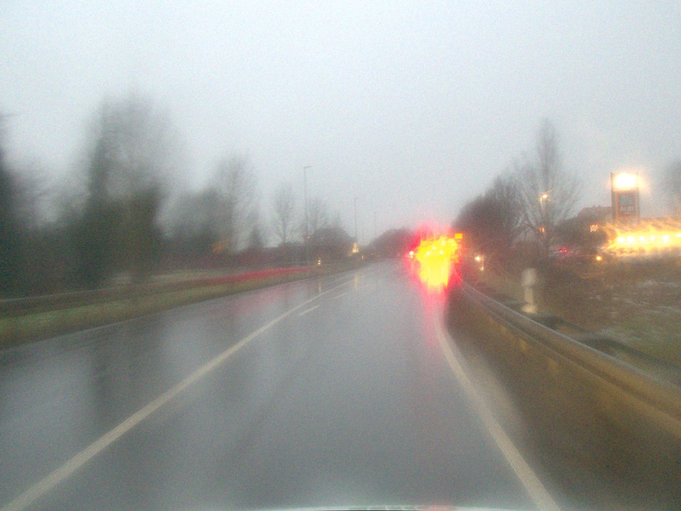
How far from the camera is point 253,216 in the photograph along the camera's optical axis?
42.2 metres

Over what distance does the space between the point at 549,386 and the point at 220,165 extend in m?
36.0

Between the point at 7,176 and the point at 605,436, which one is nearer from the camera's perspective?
the point at 605,436

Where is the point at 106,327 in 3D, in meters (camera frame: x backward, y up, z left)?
(-15.06, -1.48, 5.05)

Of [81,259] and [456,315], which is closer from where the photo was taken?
[456,315]

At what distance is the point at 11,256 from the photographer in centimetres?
5488

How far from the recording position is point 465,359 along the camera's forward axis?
991cm

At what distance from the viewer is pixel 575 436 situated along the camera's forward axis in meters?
6.10

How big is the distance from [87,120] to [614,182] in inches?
1952

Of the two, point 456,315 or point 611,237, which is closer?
point 456,315

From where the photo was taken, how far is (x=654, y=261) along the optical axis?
187 feet

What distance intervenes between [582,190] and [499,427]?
1953 centimetres

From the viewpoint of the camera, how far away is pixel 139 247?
26.6 metres

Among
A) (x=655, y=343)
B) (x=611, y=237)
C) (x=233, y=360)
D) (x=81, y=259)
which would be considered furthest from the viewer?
(x=611, y=237)

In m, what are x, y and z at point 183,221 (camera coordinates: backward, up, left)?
(-26.63, 1.24, 6.03)

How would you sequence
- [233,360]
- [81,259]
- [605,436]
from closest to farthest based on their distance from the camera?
[605,436]
[233,360]
[81,259]

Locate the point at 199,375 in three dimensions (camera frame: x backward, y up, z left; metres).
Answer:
(-8.65, -1.43, 1.75)

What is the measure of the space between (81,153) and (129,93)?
3119 mm

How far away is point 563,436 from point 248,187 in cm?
3671

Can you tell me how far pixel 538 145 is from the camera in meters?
24.6

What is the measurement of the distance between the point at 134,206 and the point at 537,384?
69.1 feet

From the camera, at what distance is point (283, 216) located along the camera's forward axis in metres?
56.2

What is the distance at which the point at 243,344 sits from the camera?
1134cm
